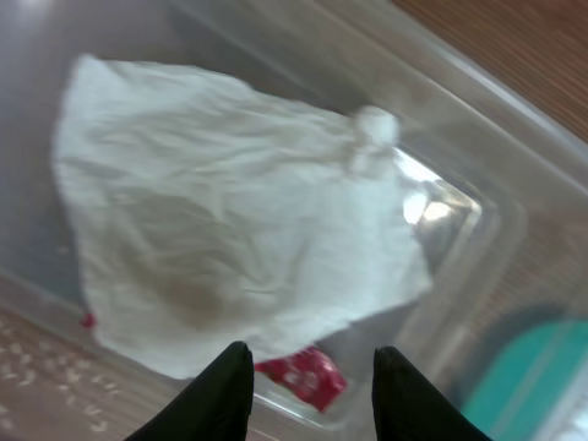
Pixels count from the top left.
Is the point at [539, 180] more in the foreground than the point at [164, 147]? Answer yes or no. No.
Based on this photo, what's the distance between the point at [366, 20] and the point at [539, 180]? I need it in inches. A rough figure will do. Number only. 5
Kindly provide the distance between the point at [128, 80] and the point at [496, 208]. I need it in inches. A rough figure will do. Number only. 8
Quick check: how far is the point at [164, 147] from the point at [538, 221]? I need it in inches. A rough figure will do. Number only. 8
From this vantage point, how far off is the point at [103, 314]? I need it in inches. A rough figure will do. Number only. 7
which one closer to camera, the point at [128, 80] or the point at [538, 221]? point at [128, 80]
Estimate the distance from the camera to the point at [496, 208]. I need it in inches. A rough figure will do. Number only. 8
